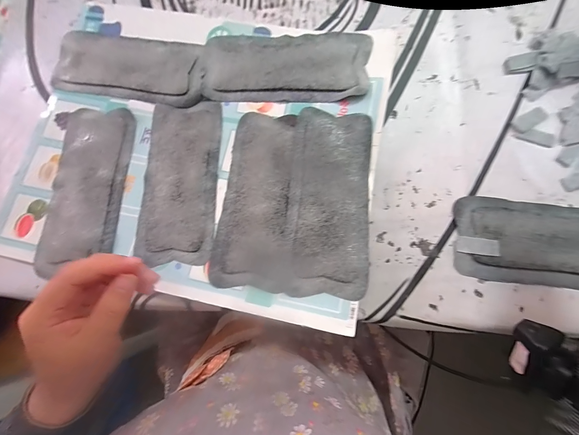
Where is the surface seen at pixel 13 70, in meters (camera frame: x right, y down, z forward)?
(-0.404, -0.214, 0.381)

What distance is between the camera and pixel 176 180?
13.19 inches

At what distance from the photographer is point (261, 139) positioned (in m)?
0.343

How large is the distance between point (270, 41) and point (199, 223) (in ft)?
0.882

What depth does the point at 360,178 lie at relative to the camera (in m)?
0.319

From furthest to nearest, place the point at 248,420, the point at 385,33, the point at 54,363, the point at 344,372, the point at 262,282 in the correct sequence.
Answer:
the point at 344,372 → the point at 385,33 → the point at 262,282 → the point at 248,420 → the point at 54,363

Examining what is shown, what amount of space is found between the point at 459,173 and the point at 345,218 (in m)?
0.166

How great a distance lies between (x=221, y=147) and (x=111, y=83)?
188mm

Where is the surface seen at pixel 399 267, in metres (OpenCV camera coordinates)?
(0.132, 0.060, 0.312)

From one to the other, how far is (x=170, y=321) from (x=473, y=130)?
55.3cm

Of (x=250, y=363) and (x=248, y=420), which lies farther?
(x=250, y=363)

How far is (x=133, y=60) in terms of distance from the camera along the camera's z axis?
368mm

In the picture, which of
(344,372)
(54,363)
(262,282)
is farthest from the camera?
(344,372)

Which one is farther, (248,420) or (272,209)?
(272,209)

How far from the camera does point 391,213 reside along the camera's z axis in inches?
12.94

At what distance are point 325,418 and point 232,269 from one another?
0.172 m

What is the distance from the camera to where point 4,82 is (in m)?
0.376

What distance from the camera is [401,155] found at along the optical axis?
13.48 inches

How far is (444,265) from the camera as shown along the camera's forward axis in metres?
0.314

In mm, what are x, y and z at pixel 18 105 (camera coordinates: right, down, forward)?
(-393, -162, 377)

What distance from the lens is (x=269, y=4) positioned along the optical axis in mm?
397

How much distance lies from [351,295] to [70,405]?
10.38 inches
